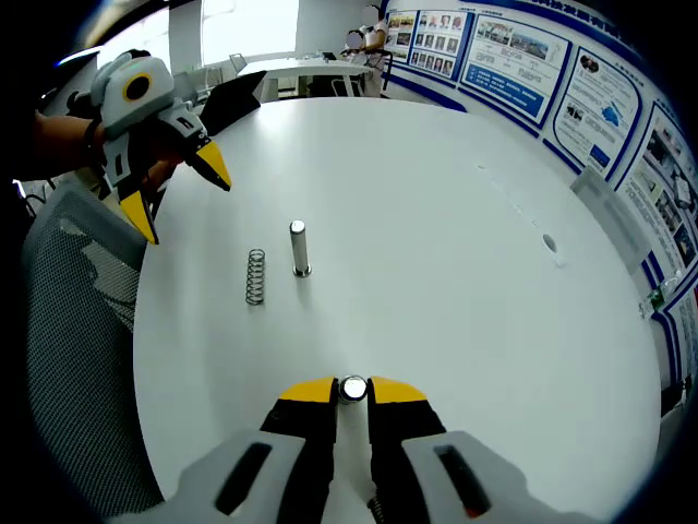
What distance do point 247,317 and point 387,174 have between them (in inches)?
10.62

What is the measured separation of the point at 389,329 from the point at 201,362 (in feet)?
0.530

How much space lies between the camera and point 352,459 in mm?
123

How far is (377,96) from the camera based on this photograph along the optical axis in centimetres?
200.5

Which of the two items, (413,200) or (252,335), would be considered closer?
(252,335)

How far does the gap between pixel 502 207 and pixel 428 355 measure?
295 mm

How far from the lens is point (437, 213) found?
0.279 m

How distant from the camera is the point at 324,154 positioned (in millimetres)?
336

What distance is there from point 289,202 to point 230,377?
20.0 centimetres

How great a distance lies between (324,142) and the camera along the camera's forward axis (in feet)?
1.194

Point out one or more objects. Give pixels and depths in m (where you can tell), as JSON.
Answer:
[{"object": "loose spring", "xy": [256, 276], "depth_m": 0.194}, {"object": "mesh chair", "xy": [76, 329]}]

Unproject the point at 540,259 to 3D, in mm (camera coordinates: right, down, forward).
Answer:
(284, -15, 263)

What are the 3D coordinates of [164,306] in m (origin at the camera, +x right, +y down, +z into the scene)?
(-0.185, 0.036, 0.167)

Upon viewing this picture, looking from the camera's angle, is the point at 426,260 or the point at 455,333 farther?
the point at 426,260

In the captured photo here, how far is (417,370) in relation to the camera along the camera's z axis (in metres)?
0.166

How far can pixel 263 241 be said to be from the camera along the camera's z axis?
8.78 inches

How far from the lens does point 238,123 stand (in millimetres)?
423

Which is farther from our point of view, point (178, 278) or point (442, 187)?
point (442, 187)
